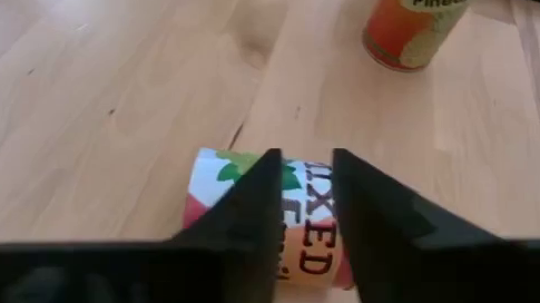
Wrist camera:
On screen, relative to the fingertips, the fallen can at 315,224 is lower.
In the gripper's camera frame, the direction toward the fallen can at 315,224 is down.
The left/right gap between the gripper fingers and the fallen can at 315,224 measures 0.6 centimeters to the right.
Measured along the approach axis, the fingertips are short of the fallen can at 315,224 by 3.7 centimeters.
